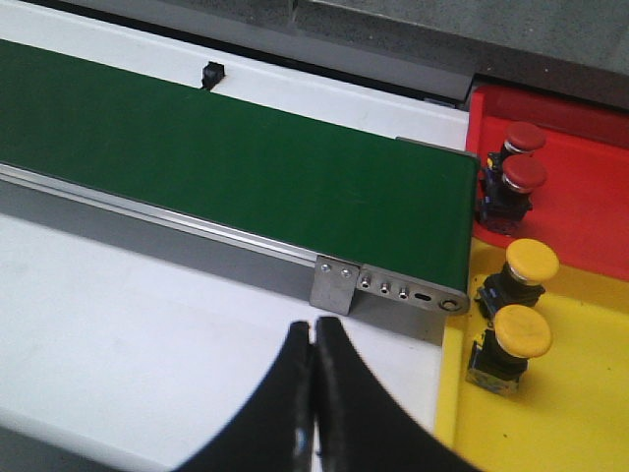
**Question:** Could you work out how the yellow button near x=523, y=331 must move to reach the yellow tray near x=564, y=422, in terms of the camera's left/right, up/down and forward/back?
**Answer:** Right 4.6 cm; down 7.4 cm; forward 3.8 cm.

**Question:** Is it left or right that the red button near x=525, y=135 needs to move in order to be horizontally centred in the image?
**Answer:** Left.

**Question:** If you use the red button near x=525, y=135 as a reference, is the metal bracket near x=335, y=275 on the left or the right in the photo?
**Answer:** Left.

